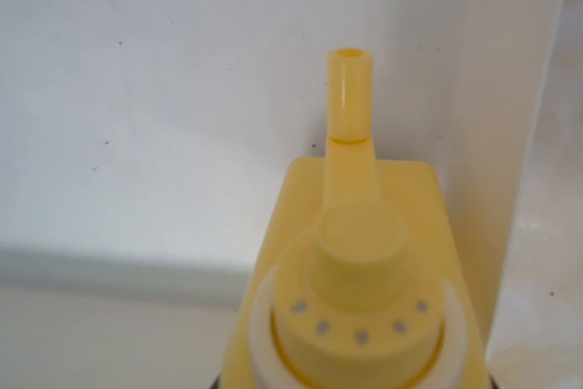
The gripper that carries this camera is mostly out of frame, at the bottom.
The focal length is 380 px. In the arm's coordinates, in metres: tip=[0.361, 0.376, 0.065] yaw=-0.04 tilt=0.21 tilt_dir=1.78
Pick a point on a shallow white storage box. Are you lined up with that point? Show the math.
Shallow white storage box: pixel (85, 8)
Going straight down, the gripper lands at: (358, 264)
Offset right in the image ≈ -0.090 m
Offset up in the image ≈ 0.085 m
Image right, in the arm's axes = (cos(yaw), sin(yaw)) = (cos(-0.04), sin(-0.04)) = (0.999, -0.040)
Image up, in the arm's axes = (-sin(yaw), cos(yaw)) = (0.040, 0.999)
Move = offset right × image right + offset up × image up = -0.090 × (0.999, -0.040) + 0.085 × (0.040, 0.999) = (-0.087, 0.089) m
New position = tip + move = (0.361, 0.376) + (-0.087, 0.089) = (0.274, 0.465) m
Length of the move = √((-0.087)² + 0.089²) = 0.124 m
Lined up (within 0.02 m)? 0.124 ≥ 0.02, so no
